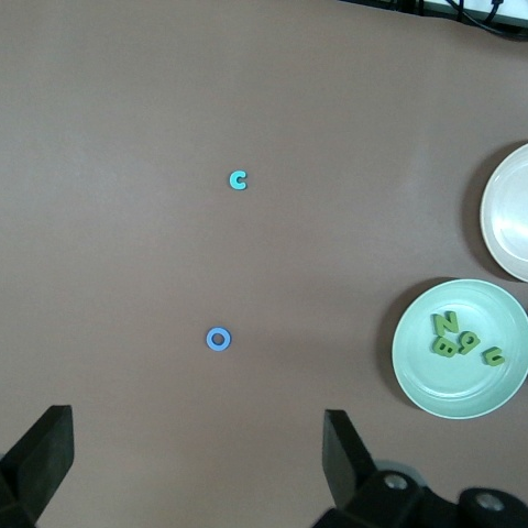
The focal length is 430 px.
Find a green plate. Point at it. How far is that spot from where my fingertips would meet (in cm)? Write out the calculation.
Where the fingertips would meet: at (198, 429), depth ≈ 16.4 cm
Green plate: at (455, 378), depth ≈ 60.6 cm
Ahead = object depth − fingertip depth = 60.6 − 16.4 = 44.2 cm
Right of the fingertips ≈ 34.0 cm
Down from the fingertips ≈ 9.6 cm
Total distance = √(ahead² + right² + down²) = √(44.2² + 34.0² + 9.6²) = 56.6 cm
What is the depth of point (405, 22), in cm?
56.8
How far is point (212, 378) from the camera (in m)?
0.60
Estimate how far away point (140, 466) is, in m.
0.61
